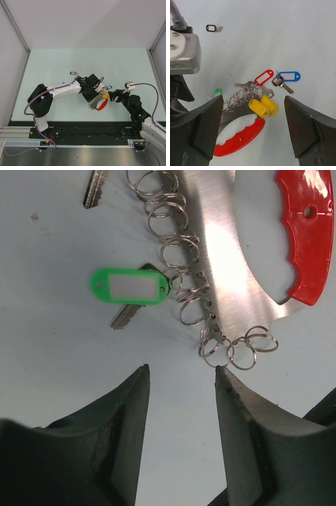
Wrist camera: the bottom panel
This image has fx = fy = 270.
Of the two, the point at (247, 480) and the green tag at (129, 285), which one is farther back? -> That would be the green tag at (129, 285).
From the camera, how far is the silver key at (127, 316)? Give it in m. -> 0.187 m.
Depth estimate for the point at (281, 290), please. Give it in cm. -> Somewhere near 17.9 cm.
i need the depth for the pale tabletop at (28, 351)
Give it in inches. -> Roughly 7.9 in from the viewpoint.
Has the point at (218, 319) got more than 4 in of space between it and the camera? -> yes
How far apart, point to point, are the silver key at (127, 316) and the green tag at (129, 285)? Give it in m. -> I'd say 0.022 m.
